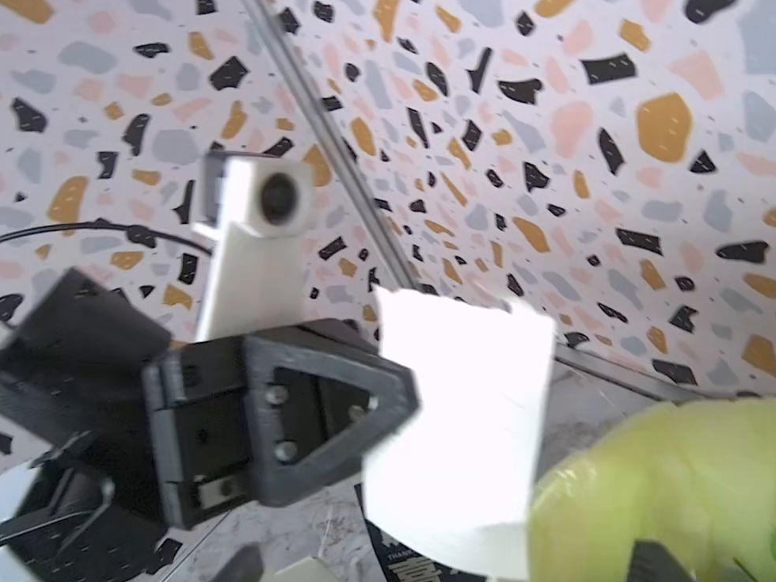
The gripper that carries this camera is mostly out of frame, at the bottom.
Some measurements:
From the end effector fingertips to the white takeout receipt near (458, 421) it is 7.3 centimeters.
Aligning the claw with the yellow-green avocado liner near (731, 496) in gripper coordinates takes 16.3 centimeters right and 16.3 centimeters down.
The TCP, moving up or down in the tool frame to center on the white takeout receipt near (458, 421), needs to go 2.7 centimeters down.
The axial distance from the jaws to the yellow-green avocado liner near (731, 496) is 16.3 centimeters.
